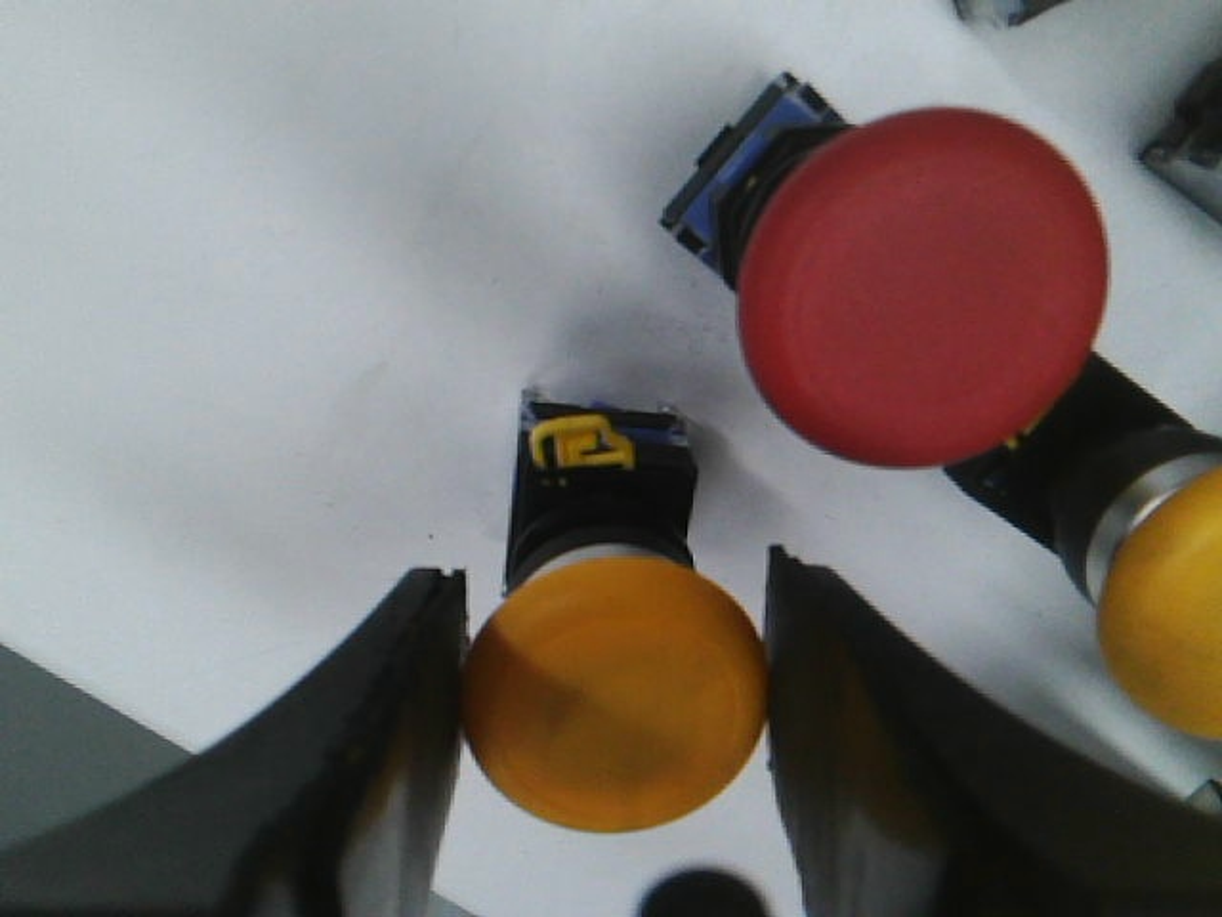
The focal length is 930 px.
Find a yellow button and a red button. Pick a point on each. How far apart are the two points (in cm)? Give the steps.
Yellow button: at (617, 677), depth ~ 11.2 cm
Red button: at (923, 277), depth ~ 9.6 cm
Offset in the image plane ~ 5.5 cm
Depth offset = 11.2 - 9.6 = 1.6 cm
Distance = sqrt(offset in the image plane**2 + depth offset**2) = sqrt(5.5**2 + 1.6**2) = 5.7 cm
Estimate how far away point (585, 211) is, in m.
0.168
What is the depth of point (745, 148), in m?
0.141
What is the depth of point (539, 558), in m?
0.140
